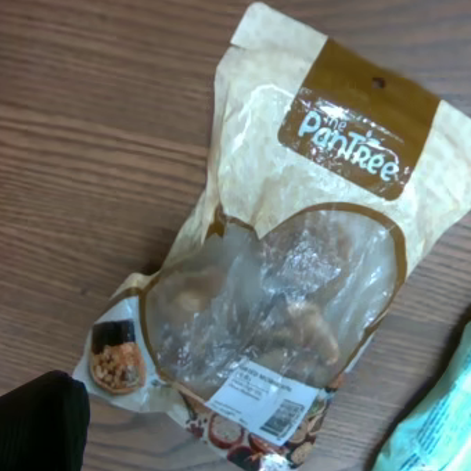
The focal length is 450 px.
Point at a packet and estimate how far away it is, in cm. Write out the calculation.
Pixel: (351, 162)
Endpoints: (196, 435), (379, 68)
Size in pixels = sqrt((379 - 196)^2 + (435 - 68)^2) = 410 px
Actual size: about 21.4 cm
Depth = focal length * actual size / size in pixels = 450 * 21.4 / 410 = 23.5 cm
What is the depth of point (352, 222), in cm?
22.7
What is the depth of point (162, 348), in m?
0.221
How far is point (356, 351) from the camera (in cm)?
24.5
